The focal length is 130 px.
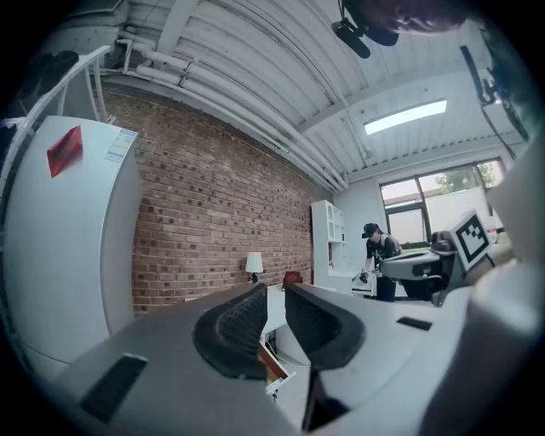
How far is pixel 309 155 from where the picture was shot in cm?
203.5

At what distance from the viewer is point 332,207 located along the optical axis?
83.16 inches

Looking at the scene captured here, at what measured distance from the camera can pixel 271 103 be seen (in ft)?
4.392

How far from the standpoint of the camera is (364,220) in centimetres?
246.6

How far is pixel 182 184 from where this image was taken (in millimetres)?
891

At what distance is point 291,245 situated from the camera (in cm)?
169.0

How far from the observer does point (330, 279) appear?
1.643 metres

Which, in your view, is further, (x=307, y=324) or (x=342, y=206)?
(x=342, y=206)

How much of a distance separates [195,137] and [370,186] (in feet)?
10.805

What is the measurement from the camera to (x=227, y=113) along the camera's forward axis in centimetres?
108.9

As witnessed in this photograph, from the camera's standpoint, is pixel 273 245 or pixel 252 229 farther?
pixel 273 245

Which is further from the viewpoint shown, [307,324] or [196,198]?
[196,198]

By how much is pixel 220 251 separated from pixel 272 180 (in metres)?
1.072

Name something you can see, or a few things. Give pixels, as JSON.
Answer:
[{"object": "drawer", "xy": [272, 366]}]

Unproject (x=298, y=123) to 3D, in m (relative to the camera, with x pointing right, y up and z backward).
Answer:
(0.359, 1.444, -1.671)

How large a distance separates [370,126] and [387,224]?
2.147 metres

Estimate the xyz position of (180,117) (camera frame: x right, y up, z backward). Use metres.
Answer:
(-0.923, 0.999, -0.887)

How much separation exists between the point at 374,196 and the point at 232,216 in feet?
9.535
